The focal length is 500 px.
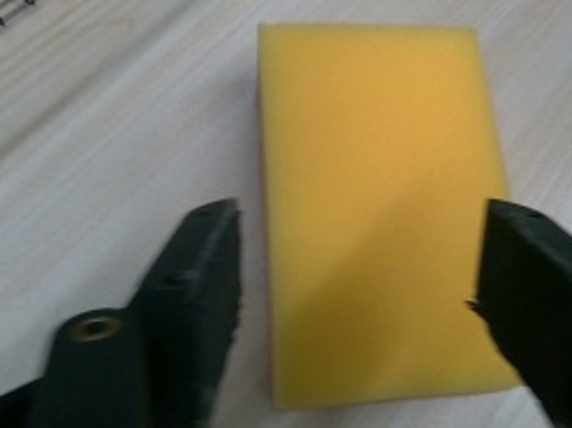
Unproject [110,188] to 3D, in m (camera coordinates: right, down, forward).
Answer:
(-0.055, -0.008, 0.160)

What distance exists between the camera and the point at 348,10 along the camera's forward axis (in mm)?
189

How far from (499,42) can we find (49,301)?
0.600 feet

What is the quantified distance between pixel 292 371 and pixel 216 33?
121 mm

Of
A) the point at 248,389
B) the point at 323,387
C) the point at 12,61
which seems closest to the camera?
the point at 323,387

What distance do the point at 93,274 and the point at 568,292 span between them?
12.8 cm

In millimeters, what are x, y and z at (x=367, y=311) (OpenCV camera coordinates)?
(21, 25, 126)

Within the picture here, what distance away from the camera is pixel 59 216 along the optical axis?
0.156 metres

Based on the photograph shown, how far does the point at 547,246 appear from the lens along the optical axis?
7.7cm

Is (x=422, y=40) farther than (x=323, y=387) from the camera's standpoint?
Yes

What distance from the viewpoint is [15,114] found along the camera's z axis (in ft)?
0.539

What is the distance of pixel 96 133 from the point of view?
0.542 ft

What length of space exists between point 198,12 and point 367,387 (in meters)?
0.140

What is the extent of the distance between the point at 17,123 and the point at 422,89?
0.127 metres

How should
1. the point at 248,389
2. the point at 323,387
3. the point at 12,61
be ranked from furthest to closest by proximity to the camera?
the point at 12,61
the point at 248,389
the point at 323,387

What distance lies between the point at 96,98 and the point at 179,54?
32 millimetres

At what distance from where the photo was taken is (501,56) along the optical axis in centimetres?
19.0

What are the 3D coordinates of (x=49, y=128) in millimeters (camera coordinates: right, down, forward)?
(-75, -27, 164)

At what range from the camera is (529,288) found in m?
0.080

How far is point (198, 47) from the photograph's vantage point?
0.585 ft

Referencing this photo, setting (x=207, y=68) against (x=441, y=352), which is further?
(x=207, y=68)

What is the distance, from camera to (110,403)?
5.7 cm

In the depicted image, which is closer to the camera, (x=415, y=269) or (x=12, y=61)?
(x=415, y=269)
